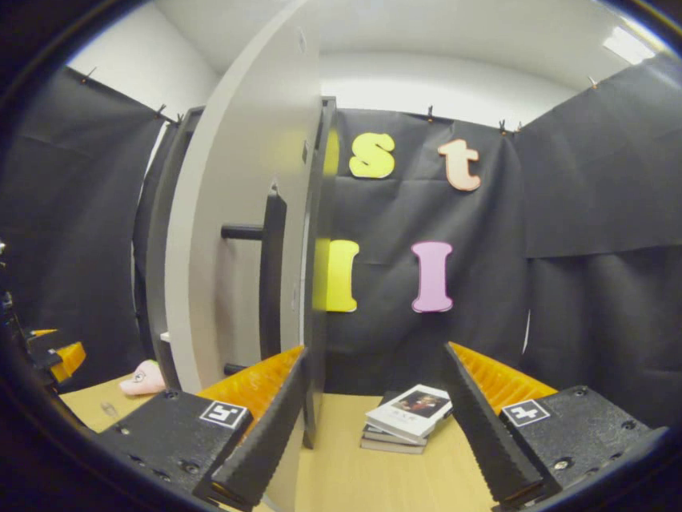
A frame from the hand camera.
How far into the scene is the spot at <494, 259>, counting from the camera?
32.6 in
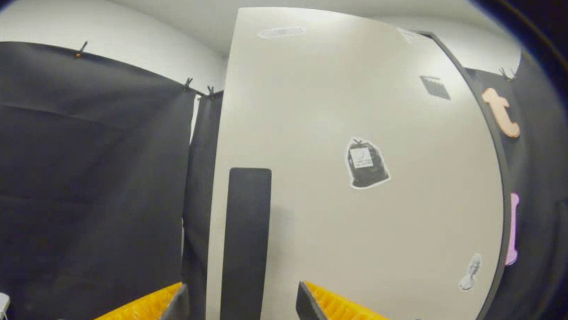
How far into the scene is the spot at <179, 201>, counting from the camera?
36.8 in
